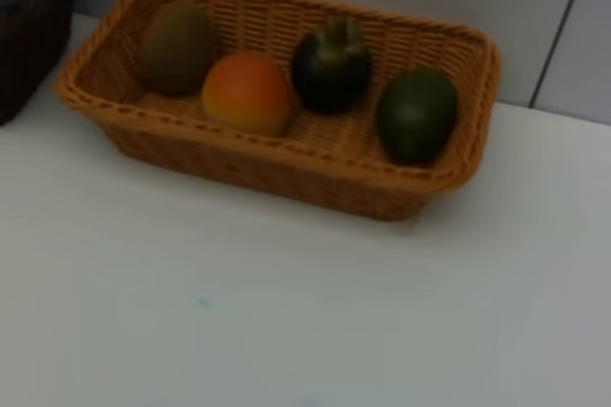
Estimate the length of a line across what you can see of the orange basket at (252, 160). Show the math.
True size ~ 29.2 cm
Edges: (76, 52), (486, 135)
Apparent size = sqrt((486 - 76)**2 + (135 - 52)**2) = 418 px
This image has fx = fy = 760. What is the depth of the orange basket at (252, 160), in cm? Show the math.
Distance = focal length * true size / apparent size = 760 * 29.2 / 418 = 53.1 cm
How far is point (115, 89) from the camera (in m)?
0.571
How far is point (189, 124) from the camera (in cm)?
49.7
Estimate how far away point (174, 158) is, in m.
0.554
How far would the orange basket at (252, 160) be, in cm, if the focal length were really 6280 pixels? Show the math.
Distance = focal length * true size / apparent size = 6280 * 29.2 / 418 = 438.7 cm
